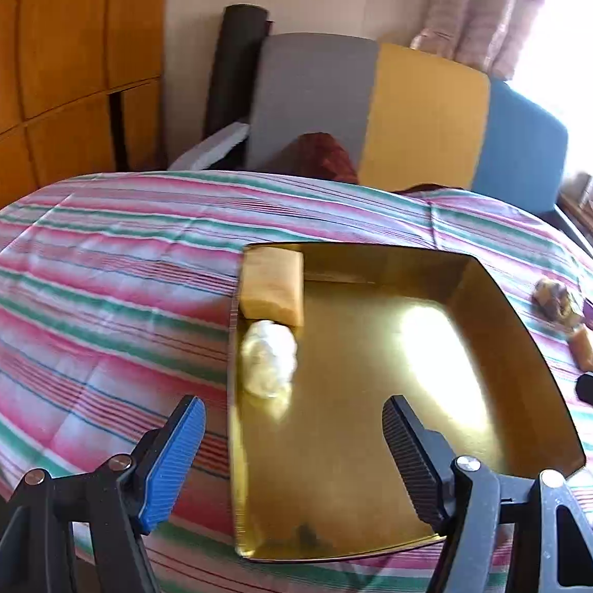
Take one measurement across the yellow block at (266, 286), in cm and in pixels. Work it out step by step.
Physical size ≈ 6.0 cm
Edges: (238, 286), (303, 288)
Apparent size = √((303 - 238)² + (288 - 286)²) = 65 px
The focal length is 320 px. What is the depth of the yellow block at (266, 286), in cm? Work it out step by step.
Depth = focal length · physical size / apparent size = 320 · 6.0 / 65 = 29.5 cm
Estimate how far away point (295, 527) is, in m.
0.181
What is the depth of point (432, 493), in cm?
6.8
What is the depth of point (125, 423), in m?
0.220
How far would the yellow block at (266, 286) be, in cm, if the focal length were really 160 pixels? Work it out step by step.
Depth = focal length · physical size / apparent size = 160 · 6.0 / 65 = 14.8 cm
